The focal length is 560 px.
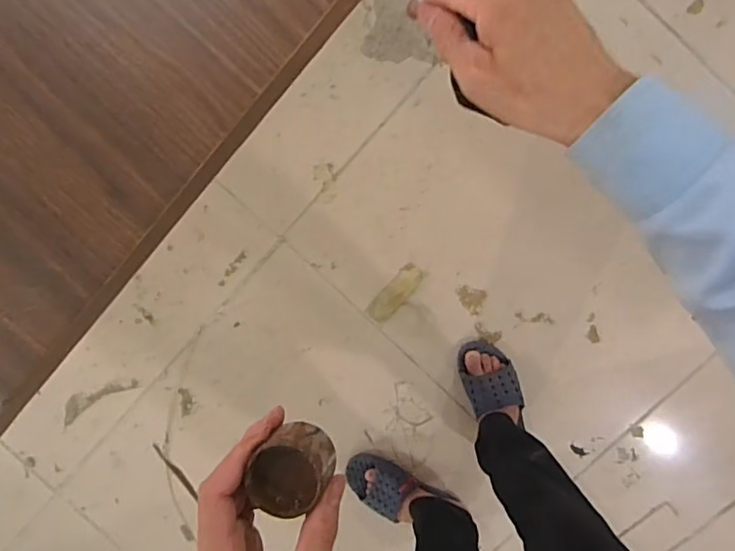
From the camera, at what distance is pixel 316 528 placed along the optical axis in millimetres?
333

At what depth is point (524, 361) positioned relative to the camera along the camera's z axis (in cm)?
122.2

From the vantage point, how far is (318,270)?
4.016 feet

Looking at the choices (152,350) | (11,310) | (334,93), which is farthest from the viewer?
(152,350)

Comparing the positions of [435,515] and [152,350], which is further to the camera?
[152,350]

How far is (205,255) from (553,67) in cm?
104.0

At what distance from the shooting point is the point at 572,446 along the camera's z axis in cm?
123.6

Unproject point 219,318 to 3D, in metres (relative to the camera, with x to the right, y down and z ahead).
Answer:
(-0.330, 0.095, 1.249)

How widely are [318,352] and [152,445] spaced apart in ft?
1.531

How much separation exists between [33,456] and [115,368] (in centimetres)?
29.7

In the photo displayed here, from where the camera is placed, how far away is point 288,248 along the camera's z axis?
1224 millimetres

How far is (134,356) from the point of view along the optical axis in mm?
1324

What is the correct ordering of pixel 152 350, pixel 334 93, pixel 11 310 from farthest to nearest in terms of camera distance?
1. pixel 152 350
2. pixel 334 93
3. pixel 11 310

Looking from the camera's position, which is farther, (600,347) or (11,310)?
(600,347)

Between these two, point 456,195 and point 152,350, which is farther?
point 152,350

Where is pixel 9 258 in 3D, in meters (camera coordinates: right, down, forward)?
(-0.241, -0.011, 0.374)

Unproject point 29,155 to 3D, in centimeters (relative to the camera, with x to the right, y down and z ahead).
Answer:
(-22.0, -7.8, 36.2)

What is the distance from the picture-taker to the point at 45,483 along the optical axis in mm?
1370

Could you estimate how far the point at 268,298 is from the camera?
1244 millimetres

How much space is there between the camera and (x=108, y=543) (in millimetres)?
1385

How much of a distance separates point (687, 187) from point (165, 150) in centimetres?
30.3

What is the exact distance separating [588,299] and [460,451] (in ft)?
1.419

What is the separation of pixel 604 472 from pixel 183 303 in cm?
99.3
